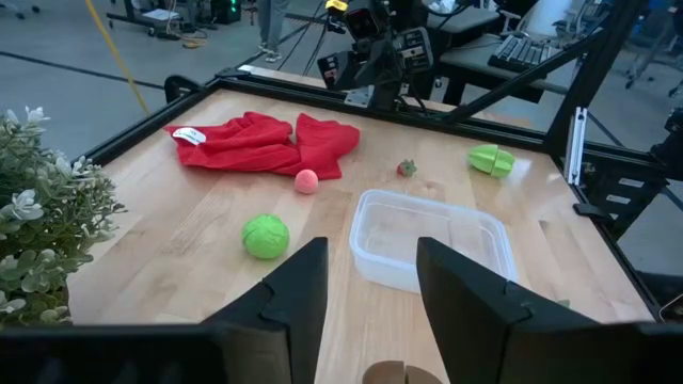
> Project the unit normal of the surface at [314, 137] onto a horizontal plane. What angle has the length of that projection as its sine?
8°.
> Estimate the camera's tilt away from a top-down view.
54°.
